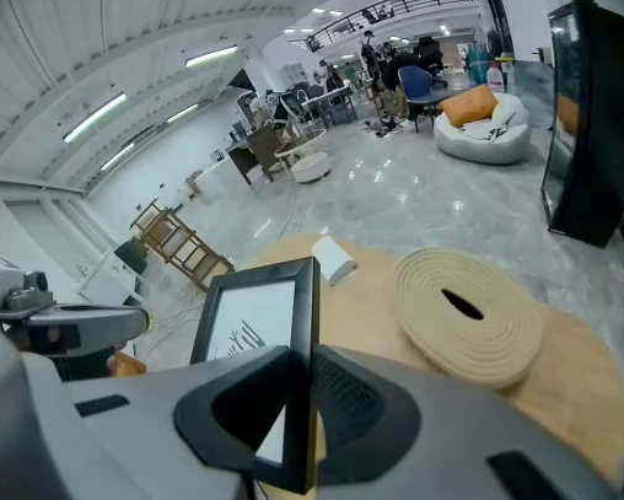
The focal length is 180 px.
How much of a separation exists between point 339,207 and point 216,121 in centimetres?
595.1

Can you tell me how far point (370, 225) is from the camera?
1183 millimetres

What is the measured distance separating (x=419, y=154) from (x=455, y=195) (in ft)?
2.56

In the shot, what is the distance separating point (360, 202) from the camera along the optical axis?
1.40 meters

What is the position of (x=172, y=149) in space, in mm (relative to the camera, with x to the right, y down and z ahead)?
(-4072, -3044, 4259)

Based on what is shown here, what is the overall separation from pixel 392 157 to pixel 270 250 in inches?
68.73

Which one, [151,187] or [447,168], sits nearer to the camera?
[447,168]

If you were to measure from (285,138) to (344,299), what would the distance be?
306.7 cm

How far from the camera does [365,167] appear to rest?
1781 millimetres

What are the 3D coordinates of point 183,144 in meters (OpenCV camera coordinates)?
(-3.805, -3.235, 4.417)

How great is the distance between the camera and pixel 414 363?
0.775 ft

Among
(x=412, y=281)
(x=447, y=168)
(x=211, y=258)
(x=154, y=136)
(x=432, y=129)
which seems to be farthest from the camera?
(x=154, y=136)

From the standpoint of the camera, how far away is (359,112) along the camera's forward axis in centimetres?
365.8

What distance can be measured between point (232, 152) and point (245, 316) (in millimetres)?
3362

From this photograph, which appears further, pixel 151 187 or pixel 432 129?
pixel 151 187

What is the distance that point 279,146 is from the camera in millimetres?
2613

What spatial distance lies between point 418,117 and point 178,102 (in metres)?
5.89

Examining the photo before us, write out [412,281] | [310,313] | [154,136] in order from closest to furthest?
1. [310,313]
2. [412,281]
3. [154,136]

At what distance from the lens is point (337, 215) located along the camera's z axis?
1.41m

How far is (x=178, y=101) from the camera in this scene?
360.5 cm

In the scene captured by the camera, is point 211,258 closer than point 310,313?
No

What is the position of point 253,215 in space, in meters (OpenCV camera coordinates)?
(-0.684, -0.410, 2.095)

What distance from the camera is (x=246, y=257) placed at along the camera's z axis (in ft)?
5.08
